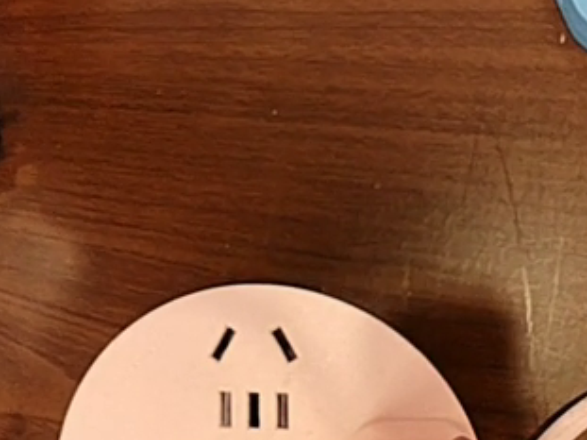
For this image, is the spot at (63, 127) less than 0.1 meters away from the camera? nope
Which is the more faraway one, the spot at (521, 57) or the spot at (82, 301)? the spot at (82, 301)
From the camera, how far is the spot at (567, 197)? 0.167 meters
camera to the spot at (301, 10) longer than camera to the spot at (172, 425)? yep
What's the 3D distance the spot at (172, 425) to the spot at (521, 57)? 0.140 meters
